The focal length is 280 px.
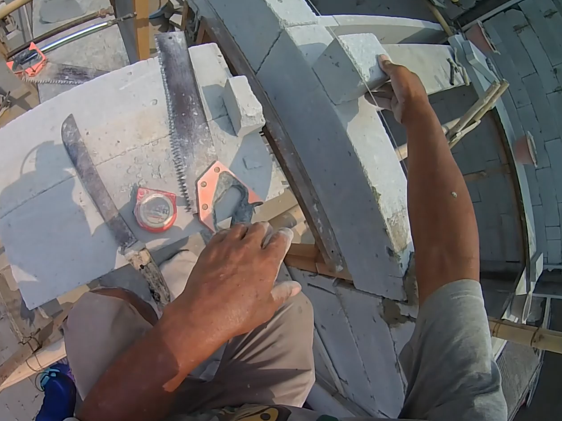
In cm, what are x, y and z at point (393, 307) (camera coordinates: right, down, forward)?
(25.7, 21.1, 55.5)

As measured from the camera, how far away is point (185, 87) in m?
0.498

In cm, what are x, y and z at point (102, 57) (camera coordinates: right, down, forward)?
(-49.1, -45.7, 58.0)

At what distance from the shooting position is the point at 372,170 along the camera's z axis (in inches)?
18.74

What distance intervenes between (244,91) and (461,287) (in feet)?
1.479

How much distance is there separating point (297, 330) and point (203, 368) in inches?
12.40

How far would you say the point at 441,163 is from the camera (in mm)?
294

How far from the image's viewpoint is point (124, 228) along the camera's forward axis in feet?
1.384

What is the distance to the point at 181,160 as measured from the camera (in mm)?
483

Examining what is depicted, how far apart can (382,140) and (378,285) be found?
307 millimetres

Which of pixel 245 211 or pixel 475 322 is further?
pixel 245 211

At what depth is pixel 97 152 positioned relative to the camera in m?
0.424

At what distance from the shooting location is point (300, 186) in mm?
639

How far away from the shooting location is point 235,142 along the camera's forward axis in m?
0.540

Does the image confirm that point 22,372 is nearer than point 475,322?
No

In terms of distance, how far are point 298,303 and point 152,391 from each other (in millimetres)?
398

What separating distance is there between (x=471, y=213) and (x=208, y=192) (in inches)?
16.41

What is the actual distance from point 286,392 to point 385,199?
389 mm

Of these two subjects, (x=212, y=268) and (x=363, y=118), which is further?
(x=363, y=118)

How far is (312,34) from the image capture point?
45.8 cm

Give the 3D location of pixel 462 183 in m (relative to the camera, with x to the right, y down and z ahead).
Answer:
(0.220, -0.035, 0.279)
